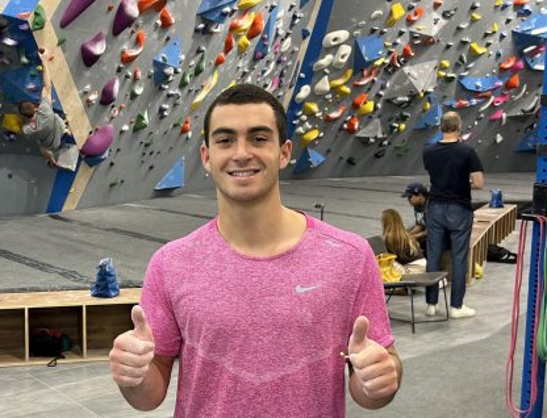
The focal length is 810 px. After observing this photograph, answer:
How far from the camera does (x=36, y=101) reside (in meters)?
8.03

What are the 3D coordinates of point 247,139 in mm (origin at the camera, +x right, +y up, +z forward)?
(-47, 126, 1493)

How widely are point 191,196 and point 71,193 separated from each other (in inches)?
105

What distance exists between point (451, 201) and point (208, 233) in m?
4.65

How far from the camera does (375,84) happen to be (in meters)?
14.3

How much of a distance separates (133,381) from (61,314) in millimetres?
4100

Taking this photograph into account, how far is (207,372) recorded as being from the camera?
1.46 metres

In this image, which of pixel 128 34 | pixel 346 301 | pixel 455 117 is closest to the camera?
pixel 346 301

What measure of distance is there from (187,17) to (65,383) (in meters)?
5.66

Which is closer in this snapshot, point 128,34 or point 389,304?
point 389,304

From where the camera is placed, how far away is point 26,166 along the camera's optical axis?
9.22 m

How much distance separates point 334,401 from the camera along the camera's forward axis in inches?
58.3

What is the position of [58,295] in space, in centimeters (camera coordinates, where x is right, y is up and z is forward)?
(-142, -57, 533)

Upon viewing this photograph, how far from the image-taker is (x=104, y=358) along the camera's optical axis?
205 inches

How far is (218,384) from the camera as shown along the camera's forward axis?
146 cm

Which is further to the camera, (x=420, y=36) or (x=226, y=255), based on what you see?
(x=420, y=36)

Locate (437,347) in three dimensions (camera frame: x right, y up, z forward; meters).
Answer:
(1.11, -0.94, 5.54)

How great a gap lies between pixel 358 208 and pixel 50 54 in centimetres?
471

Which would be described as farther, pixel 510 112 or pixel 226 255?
pixel 510 112

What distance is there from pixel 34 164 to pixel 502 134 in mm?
11349

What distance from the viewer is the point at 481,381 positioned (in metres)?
4.78

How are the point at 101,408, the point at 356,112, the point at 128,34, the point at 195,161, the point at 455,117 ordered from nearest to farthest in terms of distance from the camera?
the point at 101,408
the point at 455,117
the point at 128,34
the point at 195,161
the point at 356,112

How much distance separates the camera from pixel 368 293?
1.50 meters
